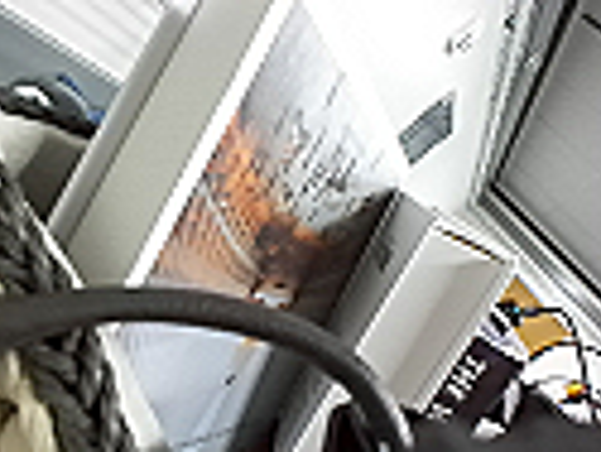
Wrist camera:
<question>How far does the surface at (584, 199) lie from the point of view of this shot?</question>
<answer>112.3 inches</answer>
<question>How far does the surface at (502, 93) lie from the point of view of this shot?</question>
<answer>79.2 inches</answer>
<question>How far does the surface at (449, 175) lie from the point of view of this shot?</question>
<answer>110.1 inches</answer>
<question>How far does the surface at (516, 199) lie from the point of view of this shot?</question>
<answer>152.7 inches</answer>
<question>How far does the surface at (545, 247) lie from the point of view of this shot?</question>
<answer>145.7 inches</answer>
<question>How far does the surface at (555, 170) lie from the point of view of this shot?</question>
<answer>115.2 inches</answer>
